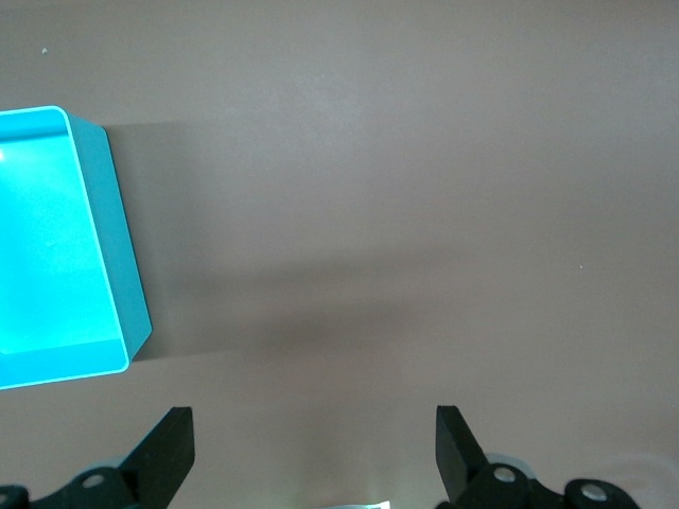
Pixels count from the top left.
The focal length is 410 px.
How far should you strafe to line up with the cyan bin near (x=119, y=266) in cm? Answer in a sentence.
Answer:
The horizontal offset in the image from the tool tip to the cyan bin near (x=119, y=266) is 27.0 cm left.
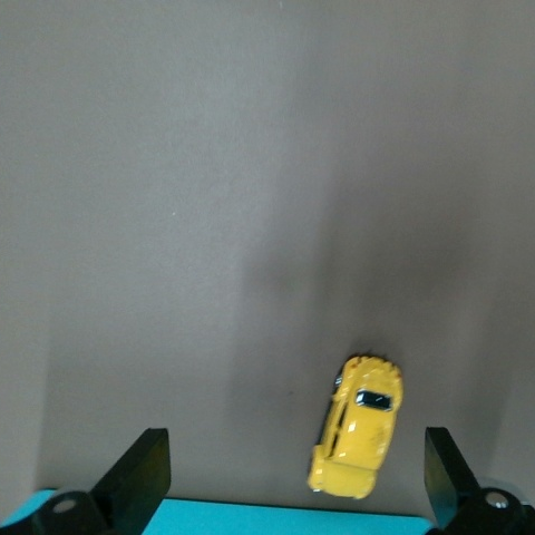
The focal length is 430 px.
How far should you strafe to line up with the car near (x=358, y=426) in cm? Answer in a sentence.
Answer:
The horizontal offset in the image from the tool tip to the car near (x=358, y=426) is 3.0 cm right.
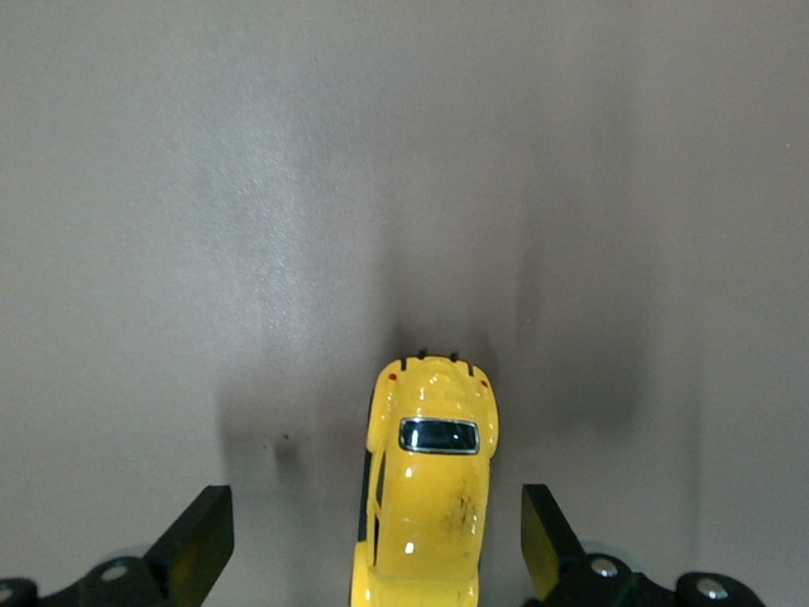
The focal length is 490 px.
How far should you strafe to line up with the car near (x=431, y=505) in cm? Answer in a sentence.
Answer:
The horizontal offset in the image from the tool tip to the car near (x=431, y=505) is 1.7 cm right.
